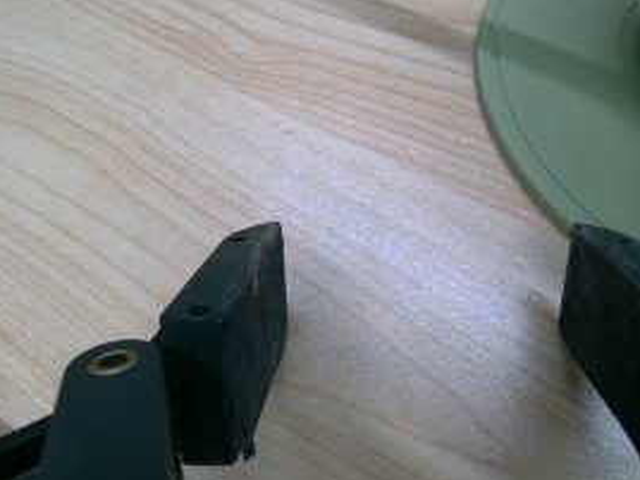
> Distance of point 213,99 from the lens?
approx. 14.3 cm
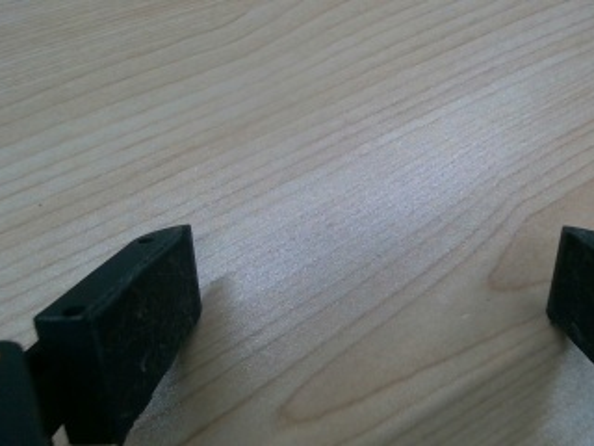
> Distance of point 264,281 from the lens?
approx. 10.5 cm
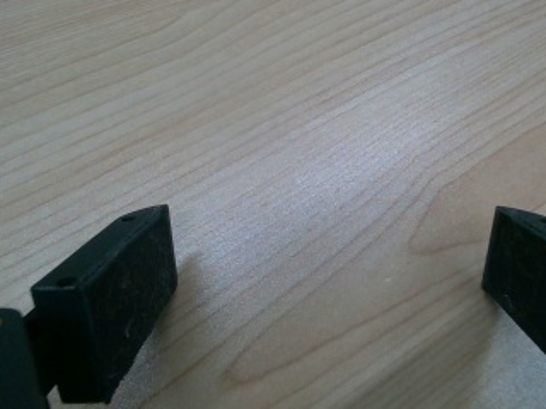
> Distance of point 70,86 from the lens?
approx. 13.9 cm
